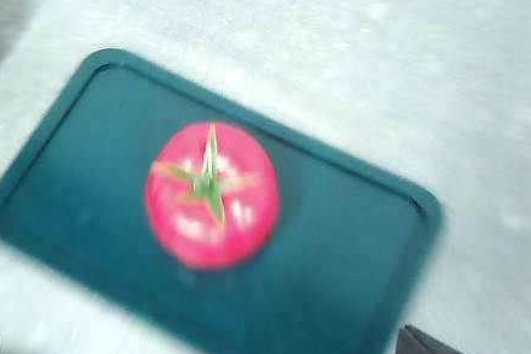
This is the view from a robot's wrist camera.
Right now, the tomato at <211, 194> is 16 centimetres from the gripper tips.
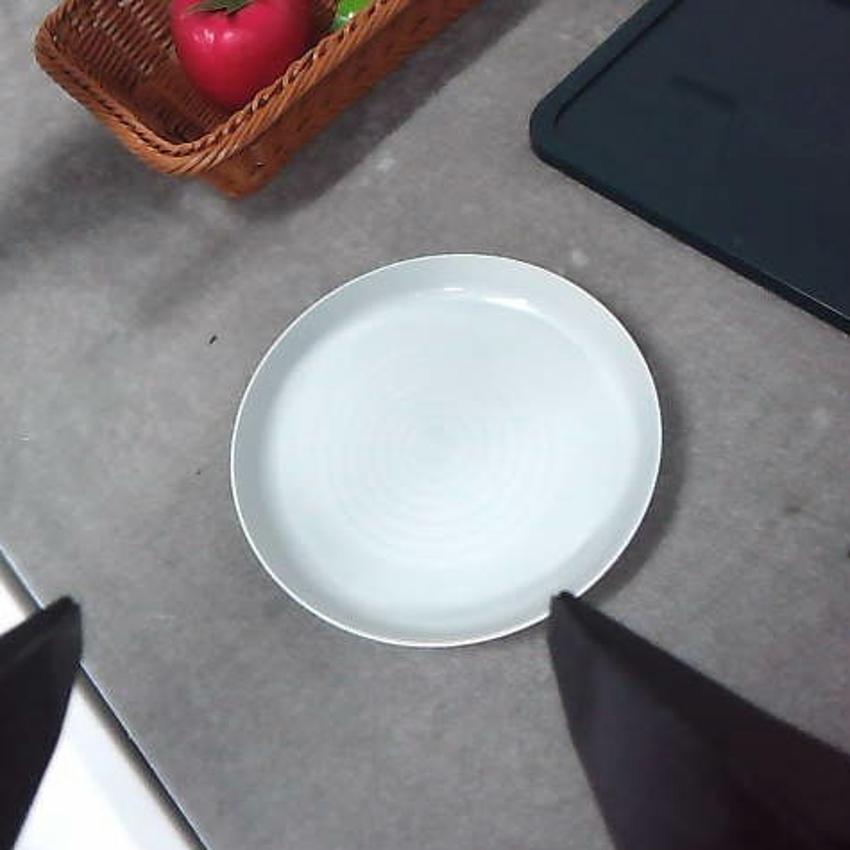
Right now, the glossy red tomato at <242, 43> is 39 centimetres from the gripper tips.
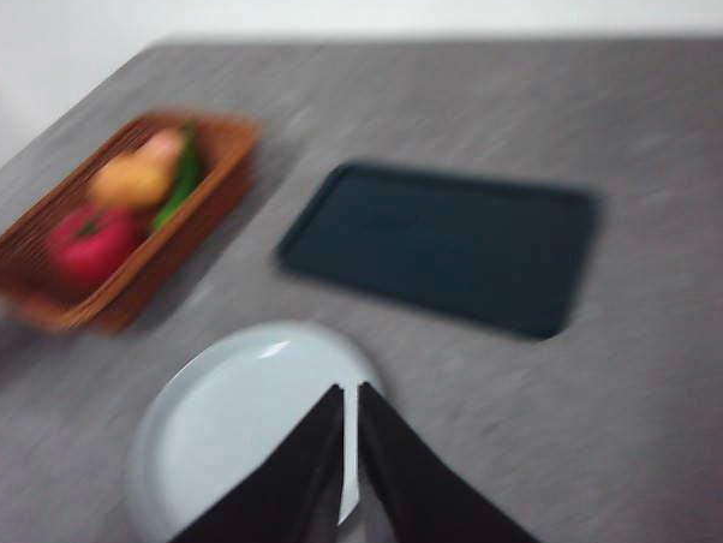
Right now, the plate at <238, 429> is 31 centimetres from the gripper tips.
